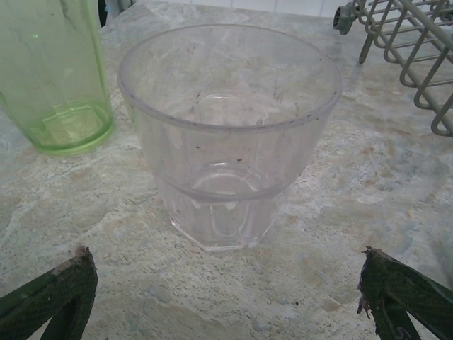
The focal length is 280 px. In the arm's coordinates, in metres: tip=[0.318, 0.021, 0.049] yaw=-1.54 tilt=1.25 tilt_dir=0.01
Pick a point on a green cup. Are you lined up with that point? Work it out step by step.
Green cup: at (50, 78)
Going straight down, the gripper lands at: (224, 311)
Error right in the image ~ -0.098 m
Error up in the image ~ 0.098 m
Image right, in the arm's axes = (cos(yaw), sin(yaw)) = (cos(-1.54), sin(-1.54)) = (0.031, -1.000)
Image up, in the arm's axes = (-sin(yaw), cos(yaw)) = (1.000, 0.031)
Move = error right * image right + error up * image up = -0.098 * (0.031, -1.000) + 0.098 * (1.000, 0.031) = (0.095, 0.101) m
Target = tip + move = (0.318, 0.021) + (0.095, 0.101) = (0.413, 0.122) m
Distance to move = sqrt(0.095**2 + 0.101**2) = 0.139 m
Lined up (within 0.02 m)? 0.139 >= 0.02, so no
